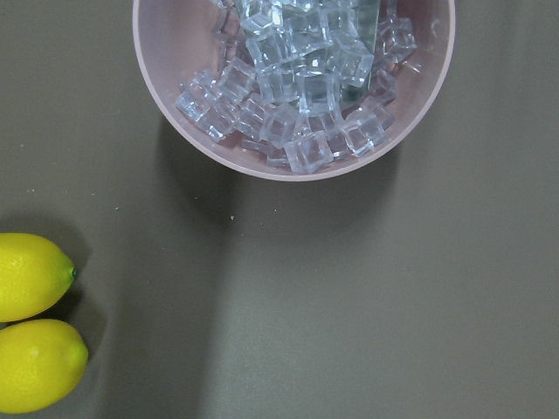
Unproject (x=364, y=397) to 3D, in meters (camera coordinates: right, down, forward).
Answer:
(0.073, 0.164, 0.349)

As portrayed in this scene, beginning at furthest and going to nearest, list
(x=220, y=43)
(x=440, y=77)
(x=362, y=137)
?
(x=220, y=43) > (x=362, y=137) > (x=440, y=77)

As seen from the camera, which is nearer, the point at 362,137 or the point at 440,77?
the point at 440,77

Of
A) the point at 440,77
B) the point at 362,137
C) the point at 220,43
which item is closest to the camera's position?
the point at 440,77

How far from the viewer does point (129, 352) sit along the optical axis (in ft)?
1.145

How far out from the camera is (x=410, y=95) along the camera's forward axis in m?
0.286

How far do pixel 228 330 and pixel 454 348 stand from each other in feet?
0.644

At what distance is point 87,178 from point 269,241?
0.166 m

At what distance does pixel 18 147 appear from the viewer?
1.142 feet

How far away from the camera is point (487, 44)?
347 millimetres

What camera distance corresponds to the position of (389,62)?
0.305 meters

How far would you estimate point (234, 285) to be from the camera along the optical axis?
0.349m

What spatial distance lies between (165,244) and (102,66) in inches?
6.41

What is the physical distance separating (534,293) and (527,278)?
0.014 metres

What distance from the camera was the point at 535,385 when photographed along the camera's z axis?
0.349 meters

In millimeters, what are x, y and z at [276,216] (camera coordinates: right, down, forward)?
(-4, 8, 349)

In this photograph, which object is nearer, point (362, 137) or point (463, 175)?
point (362, 137)

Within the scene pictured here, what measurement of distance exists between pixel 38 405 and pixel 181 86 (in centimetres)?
25.5

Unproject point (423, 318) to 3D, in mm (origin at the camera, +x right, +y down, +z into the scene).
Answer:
(123, 95, 349)

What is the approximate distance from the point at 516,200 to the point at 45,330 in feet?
1.299

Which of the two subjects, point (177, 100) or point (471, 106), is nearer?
point (177, 100)

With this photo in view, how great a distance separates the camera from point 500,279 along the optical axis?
1.145 ft

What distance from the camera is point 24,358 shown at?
0.940 feet
